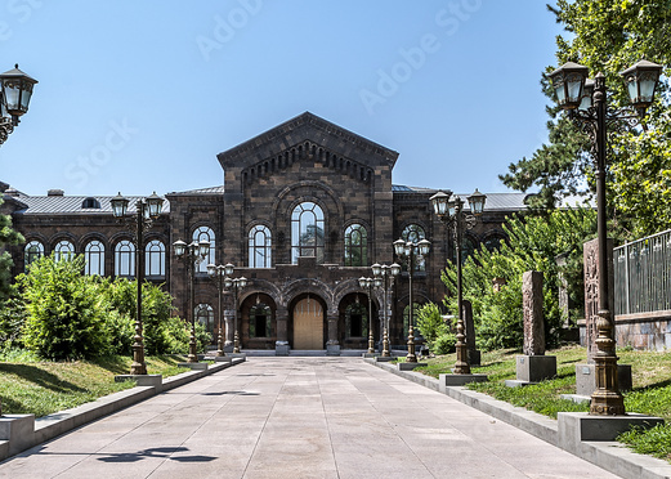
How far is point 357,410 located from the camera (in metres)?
14.9

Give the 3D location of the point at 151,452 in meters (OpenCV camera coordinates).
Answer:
(-2.29, 2.66, 9.68)

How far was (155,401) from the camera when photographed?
17328mm

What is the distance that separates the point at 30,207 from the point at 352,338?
2565cm

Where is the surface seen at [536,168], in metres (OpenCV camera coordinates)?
(10.30, -3.63, 40.33)

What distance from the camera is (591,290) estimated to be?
1827 centimetres

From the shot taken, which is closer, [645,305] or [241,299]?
[645,305]

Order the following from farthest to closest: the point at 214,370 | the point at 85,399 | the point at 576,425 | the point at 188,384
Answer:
the point at 214,370, the point at 188,384, the point at 85,399, the point at 576,425

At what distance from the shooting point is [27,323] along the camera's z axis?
68.9ft

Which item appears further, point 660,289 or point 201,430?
point 660,289

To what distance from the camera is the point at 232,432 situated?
1156 centimetres

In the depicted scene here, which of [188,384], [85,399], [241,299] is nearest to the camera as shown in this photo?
[85,399]

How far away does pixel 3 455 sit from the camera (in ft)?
31.0

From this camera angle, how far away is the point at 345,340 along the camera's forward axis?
53983 millimetres

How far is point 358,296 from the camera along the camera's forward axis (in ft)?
174

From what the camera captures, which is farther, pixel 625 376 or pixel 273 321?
pixel 273 321

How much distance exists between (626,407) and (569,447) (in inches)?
93.1

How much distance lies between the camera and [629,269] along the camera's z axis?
20.8m

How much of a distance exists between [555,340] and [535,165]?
1667 centimetres

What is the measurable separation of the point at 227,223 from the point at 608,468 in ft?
147

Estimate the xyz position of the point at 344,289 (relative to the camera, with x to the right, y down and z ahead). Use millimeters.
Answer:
(594, 3291, 51338)

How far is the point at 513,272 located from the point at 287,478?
883 inches

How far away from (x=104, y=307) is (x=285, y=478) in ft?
52.8
